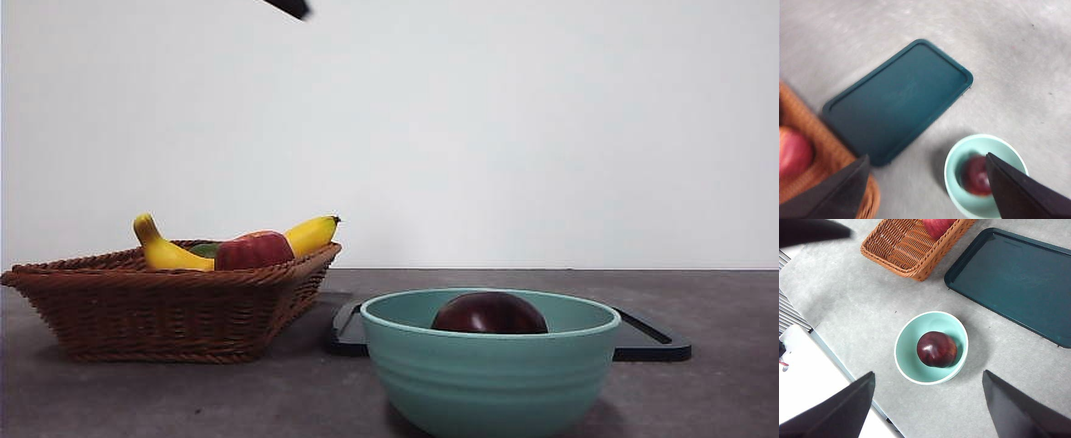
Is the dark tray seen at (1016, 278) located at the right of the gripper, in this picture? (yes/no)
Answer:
Yes.
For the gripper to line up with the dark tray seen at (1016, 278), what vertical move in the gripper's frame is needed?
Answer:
Up 19 mm.
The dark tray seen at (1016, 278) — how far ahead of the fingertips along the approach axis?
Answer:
About 275 mm.
